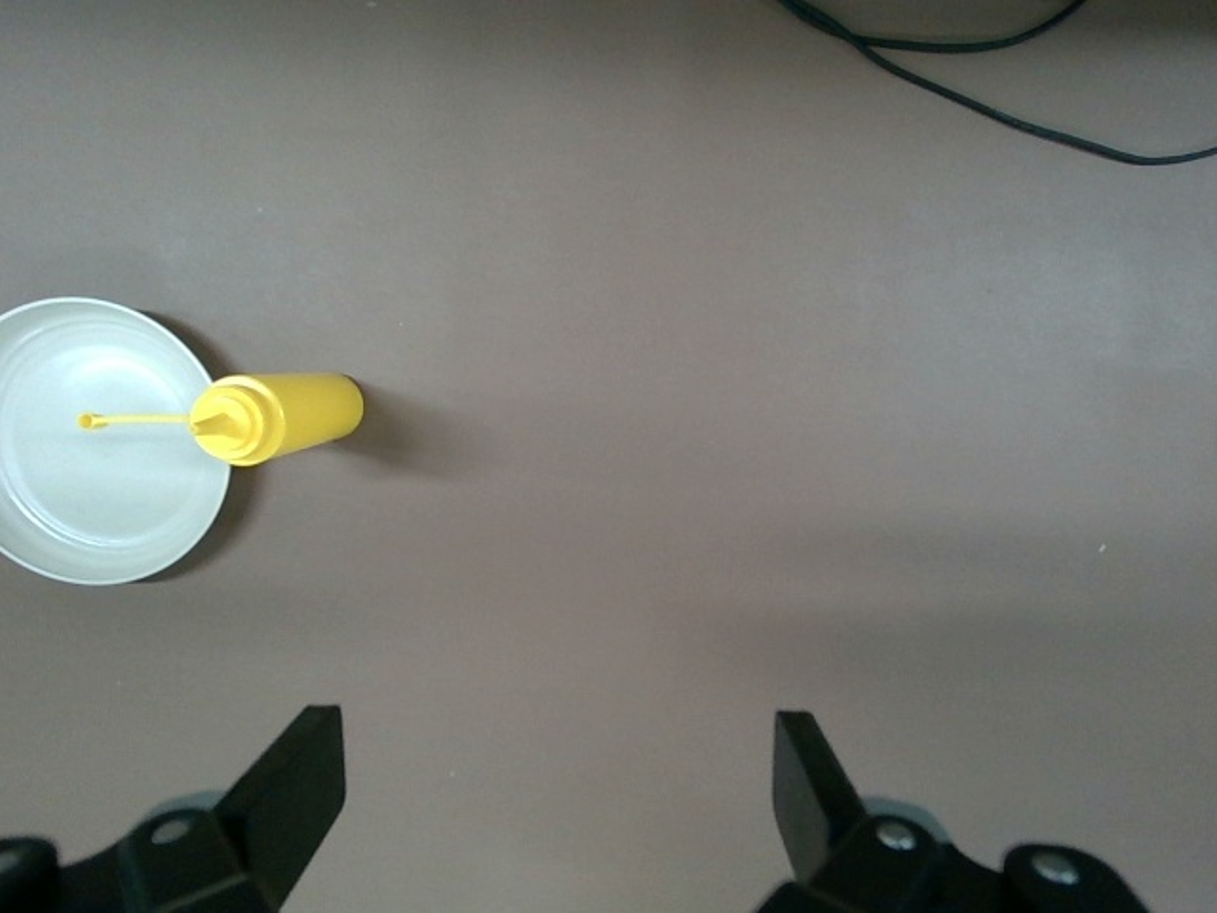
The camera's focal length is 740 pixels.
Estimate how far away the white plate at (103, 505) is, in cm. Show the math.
Real span ≈ 19.3 cm
Opposite edges: (115, 305), (115, 582)
Apparent span = 582 - 305 = 277 px
Distance = focal length * real span / apparent span = 740 * 19.3 / 277 = 51.6 cm
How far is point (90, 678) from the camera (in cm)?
54.7
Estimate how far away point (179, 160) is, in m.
0.504
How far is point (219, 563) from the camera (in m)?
0.537
